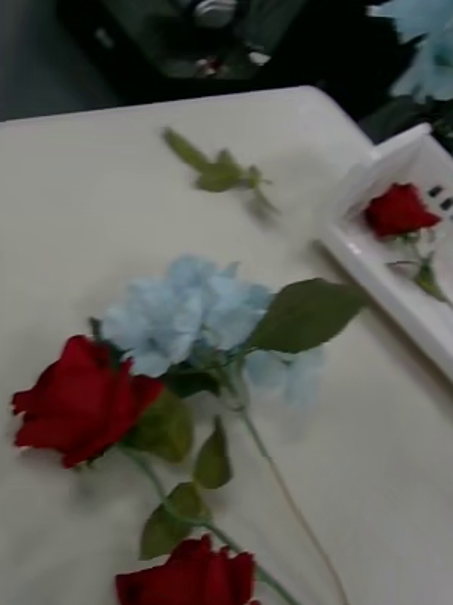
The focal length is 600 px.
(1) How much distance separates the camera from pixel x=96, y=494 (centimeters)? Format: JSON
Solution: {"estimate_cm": 38.3}
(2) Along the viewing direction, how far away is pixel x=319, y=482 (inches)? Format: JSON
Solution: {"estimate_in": 20.2}
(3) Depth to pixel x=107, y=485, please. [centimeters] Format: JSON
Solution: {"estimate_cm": 39.2}
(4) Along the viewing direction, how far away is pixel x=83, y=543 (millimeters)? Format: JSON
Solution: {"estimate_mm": 356}
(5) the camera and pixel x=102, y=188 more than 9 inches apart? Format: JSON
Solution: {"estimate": true}
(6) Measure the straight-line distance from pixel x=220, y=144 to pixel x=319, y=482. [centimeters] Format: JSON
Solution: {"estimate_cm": 44.9}
